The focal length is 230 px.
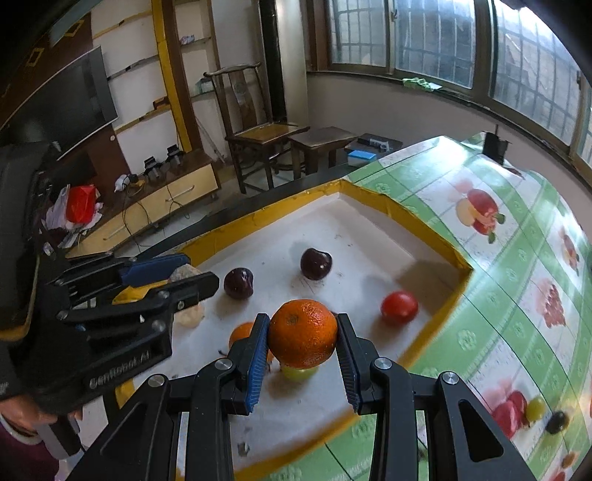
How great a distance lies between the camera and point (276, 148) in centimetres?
133.5

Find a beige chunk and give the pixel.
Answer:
[180,273]

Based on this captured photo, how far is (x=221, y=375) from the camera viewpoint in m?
0.070

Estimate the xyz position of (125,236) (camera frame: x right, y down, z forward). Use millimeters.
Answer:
(-1287, -194, 1344)

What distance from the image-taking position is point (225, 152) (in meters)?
1.831

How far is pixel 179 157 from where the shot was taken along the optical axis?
1.517m

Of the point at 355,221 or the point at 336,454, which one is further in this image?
the point at 355,221

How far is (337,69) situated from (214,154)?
1302mm

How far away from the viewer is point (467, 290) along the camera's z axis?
19.8cm

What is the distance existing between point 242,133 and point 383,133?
3.231 feet

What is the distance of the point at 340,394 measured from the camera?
0.491 ft

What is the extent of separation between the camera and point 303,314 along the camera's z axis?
0.338ft

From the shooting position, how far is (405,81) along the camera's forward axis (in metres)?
0.910

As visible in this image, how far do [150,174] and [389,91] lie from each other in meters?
1.820

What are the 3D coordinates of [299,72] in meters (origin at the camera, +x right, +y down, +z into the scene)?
(0.016, -1.476, 1.310)

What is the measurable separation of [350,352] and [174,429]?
7.4cm

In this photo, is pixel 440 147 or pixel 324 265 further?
pixel 440 147

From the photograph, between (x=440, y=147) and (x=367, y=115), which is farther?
(x=367, y=115)
